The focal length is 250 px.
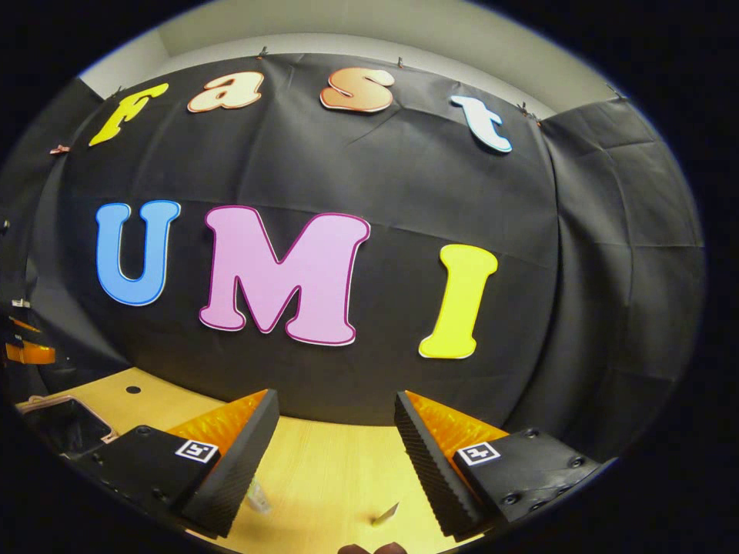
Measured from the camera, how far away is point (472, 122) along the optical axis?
55.8 cm

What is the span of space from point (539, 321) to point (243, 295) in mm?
799

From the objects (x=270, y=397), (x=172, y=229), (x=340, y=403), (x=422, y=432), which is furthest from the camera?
(x=340, y=403)

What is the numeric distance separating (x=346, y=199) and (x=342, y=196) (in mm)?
11

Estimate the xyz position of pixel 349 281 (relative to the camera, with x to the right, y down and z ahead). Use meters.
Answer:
(-0.041, 0.010, 0.511)

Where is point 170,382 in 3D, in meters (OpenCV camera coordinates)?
(-0.596, 0.368, 0.499)

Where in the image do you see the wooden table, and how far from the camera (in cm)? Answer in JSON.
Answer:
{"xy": [320, 469], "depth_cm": 38.1}

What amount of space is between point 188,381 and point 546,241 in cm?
115.2

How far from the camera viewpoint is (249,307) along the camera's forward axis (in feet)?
1.593

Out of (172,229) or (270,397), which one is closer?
(270,397)

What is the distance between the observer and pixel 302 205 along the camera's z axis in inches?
19.39

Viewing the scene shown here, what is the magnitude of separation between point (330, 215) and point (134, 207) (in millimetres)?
546

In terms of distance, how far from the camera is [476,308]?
1.829 ft

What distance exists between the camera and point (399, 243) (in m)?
0.525

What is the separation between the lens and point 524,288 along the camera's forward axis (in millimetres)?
581

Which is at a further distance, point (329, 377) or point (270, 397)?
point (329, 377)

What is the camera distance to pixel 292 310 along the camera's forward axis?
50.0 cm

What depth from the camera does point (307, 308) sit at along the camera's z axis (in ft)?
1.646
